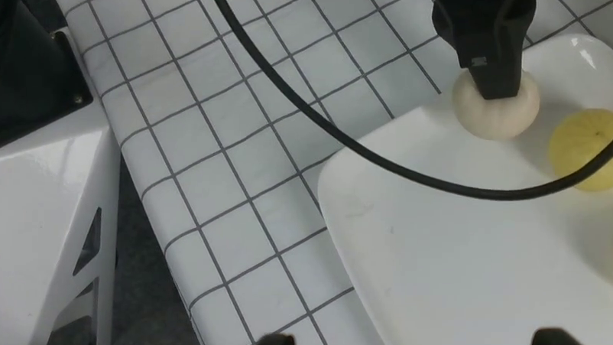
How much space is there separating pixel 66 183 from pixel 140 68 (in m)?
0.11

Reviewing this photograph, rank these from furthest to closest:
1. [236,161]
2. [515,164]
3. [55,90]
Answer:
[55,90], [236,161], [515,164]

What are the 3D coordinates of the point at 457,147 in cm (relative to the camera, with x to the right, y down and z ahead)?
(10.6, -1.8, 48.2)

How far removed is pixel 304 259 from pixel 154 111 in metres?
0.18

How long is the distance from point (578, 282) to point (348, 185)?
16.6 cm

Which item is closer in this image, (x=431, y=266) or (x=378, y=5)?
(x=431, y=266)

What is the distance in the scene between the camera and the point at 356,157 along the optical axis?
1.579 ft

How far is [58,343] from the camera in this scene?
0.65 metres

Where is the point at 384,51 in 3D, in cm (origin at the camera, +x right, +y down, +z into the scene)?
(6.1, -9.4, 54.3)

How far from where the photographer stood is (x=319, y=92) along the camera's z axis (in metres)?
0.54

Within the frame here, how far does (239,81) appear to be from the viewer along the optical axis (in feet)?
1.83

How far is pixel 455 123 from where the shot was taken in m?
0.49

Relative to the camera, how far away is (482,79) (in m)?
0.40

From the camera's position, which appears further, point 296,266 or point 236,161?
point 236,161

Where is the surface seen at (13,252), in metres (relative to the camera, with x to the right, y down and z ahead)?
(-0.233, 0.065, 0.586)

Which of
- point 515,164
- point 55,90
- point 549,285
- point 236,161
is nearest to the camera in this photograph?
point 549,285

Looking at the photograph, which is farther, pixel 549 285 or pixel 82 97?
pixel 82 97

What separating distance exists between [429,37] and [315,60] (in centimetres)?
9.1

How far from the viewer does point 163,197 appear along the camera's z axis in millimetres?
523

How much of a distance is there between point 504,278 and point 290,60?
244mm

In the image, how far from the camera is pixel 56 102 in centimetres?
56.8

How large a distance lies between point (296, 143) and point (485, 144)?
0.456ft

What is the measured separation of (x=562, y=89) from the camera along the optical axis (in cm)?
48.4
